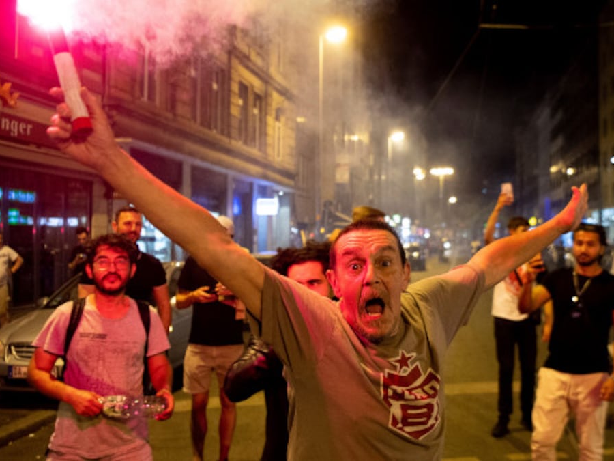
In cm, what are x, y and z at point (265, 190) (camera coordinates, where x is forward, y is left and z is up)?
(2324, 170, 168)

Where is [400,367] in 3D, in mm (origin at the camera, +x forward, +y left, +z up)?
(1687, -290, -421)

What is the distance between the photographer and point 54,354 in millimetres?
2816

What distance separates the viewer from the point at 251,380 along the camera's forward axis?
2.33 m

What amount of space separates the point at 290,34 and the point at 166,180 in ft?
32.3

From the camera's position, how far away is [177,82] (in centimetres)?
1581

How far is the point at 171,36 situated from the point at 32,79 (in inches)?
107

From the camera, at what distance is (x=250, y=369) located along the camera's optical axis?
2330 mm

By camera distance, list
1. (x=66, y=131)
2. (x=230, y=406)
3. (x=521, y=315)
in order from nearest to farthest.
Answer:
(x=66, y=131) < (x=230, y=406) < (x=521, y=315)

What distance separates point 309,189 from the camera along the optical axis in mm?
29859

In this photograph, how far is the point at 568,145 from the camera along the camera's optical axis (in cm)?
6134

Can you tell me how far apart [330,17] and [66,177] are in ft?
32.1

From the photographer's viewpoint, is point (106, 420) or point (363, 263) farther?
point (106, 420)

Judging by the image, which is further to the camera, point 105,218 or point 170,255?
point 170,255

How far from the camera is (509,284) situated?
5125 millimetres

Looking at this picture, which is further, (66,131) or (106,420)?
(106,420)

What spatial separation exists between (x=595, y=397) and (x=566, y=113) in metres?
65.9

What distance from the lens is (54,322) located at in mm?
2852

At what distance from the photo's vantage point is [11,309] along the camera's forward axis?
11347mm

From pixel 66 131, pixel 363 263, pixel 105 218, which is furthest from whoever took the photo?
pixel 105 218

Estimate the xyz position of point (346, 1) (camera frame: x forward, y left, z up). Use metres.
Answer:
(14.67, -1.05, 6.10)

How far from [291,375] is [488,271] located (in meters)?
0.99

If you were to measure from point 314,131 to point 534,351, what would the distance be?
2427 centimetres
